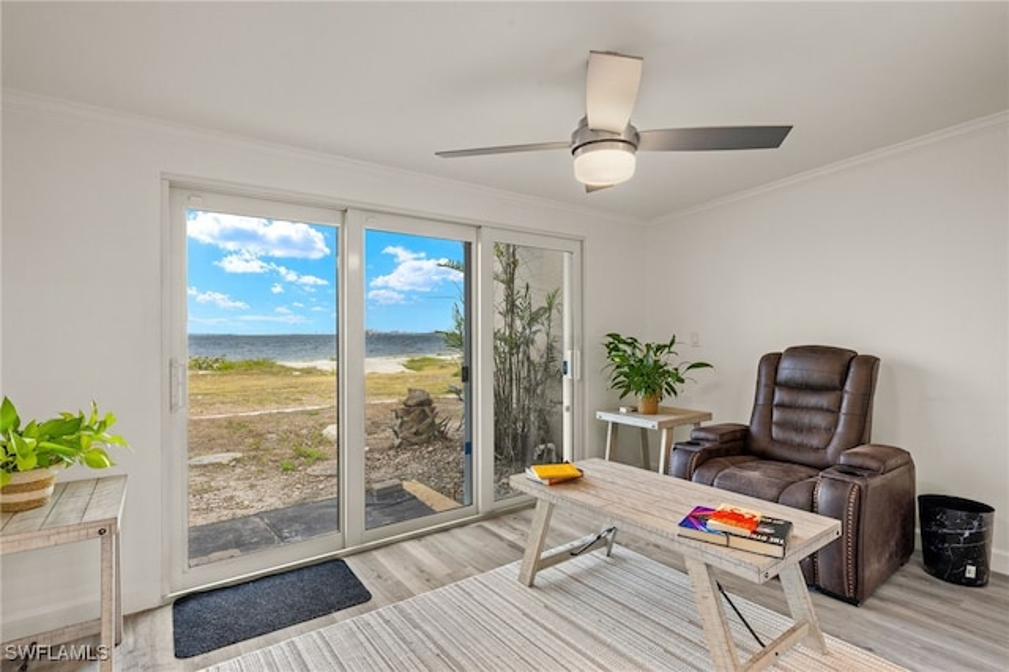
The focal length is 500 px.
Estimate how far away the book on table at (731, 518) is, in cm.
183.2
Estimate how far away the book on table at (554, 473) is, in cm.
253.7
